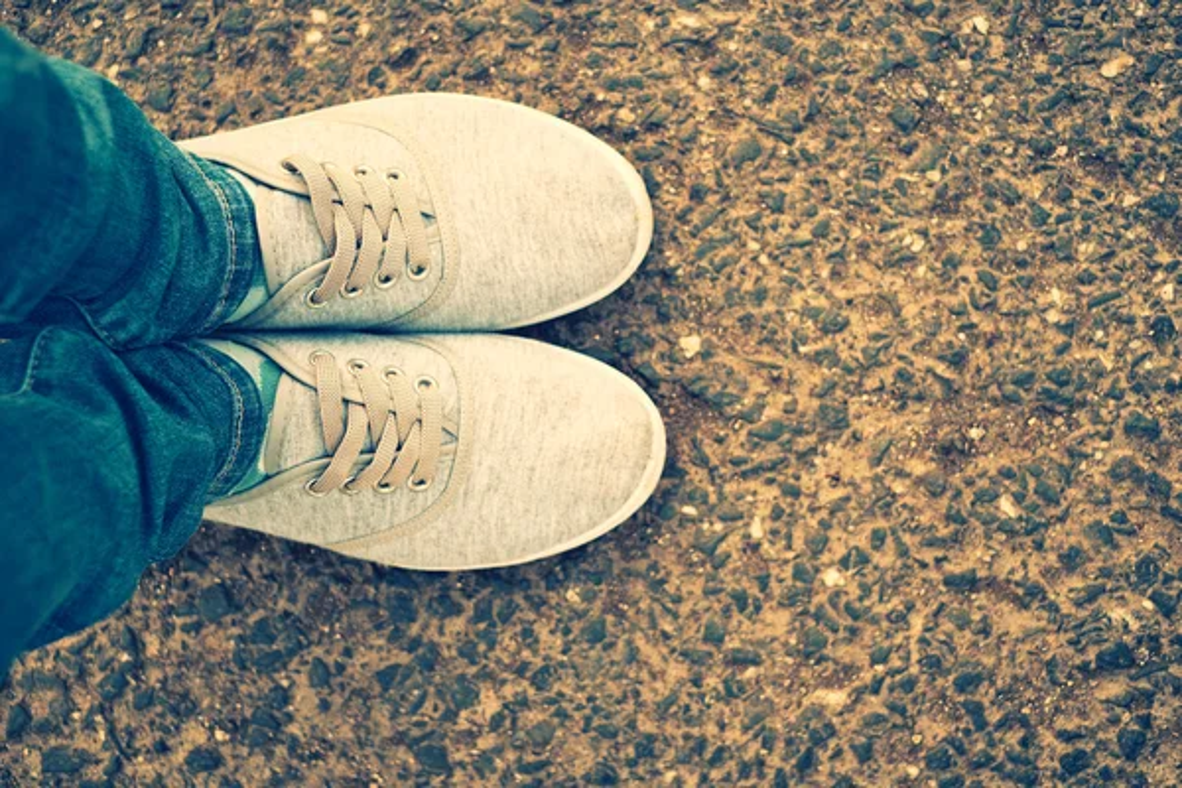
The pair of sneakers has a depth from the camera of 64.6 centimetres.
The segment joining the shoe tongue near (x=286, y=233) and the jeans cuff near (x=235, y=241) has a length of 2.9 centimetres.
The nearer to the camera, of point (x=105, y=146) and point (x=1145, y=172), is point (x=105, y=146).
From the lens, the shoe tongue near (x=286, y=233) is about 59.7 centimetres away.
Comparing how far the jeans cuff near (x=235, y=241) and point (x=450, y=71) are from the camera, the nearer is the jeans cuff near (x=235, y=241).
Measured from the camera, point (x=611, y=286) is 65.2 centimetres away.
